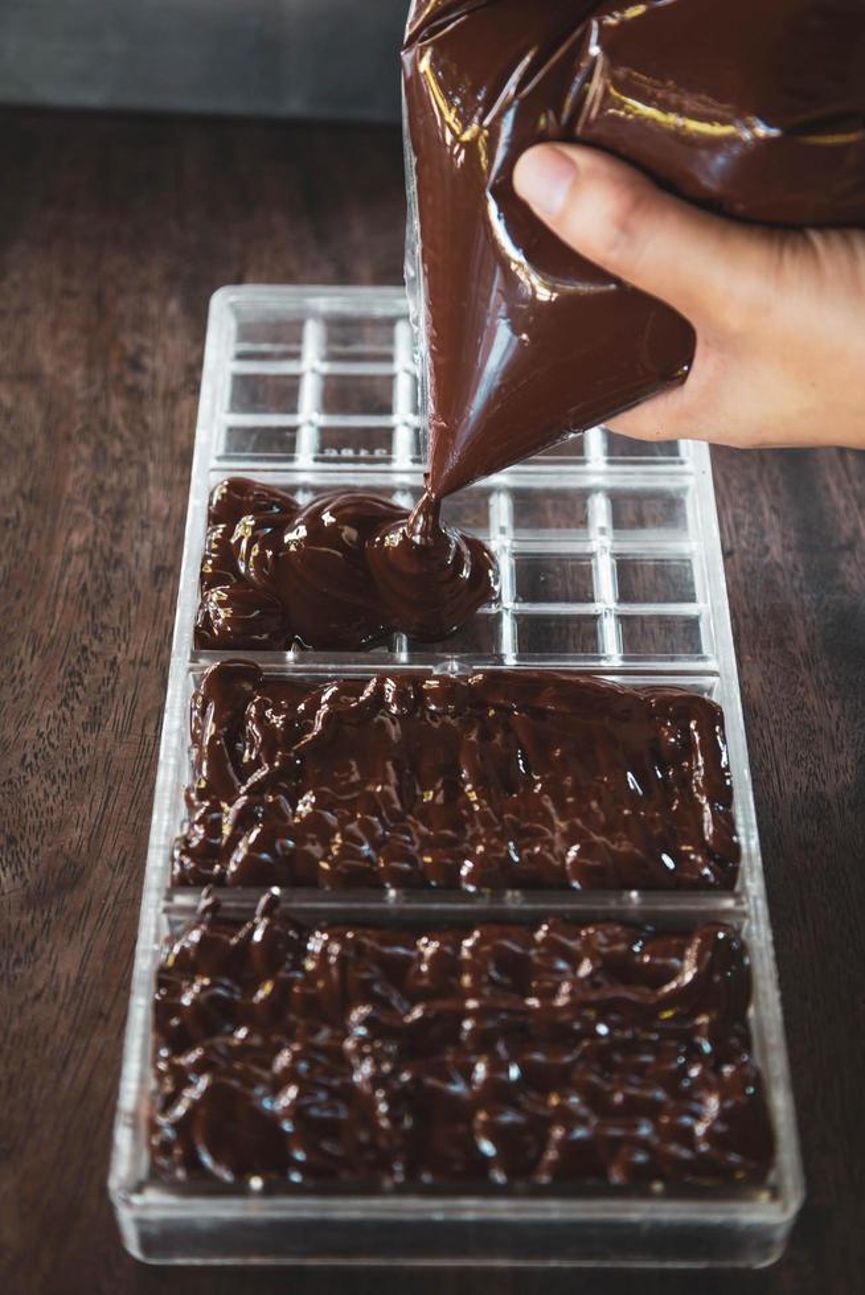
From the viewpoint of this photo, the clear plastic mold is fifty-three centimetres away.
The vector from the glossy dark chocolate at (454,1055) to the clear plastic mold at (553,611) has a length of thirteen centimetres.
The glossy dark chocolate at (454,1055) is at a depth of forty-three centimetres.
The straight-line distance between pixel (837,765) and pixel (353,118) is twenty-eight centimetres.
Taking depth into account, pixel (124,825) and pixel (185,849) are three centimetres apart.
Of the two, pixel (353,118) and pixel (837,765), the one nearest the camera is pixel (837,765).
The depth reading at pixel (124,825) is forty-nine centimetres.
